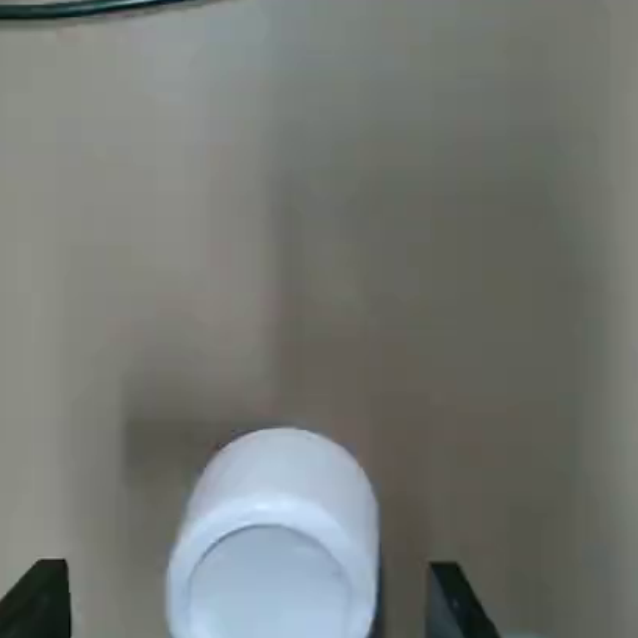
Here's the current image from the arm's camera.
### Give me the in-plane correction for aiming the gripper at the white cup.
right 0.005 m, down 0.001 m

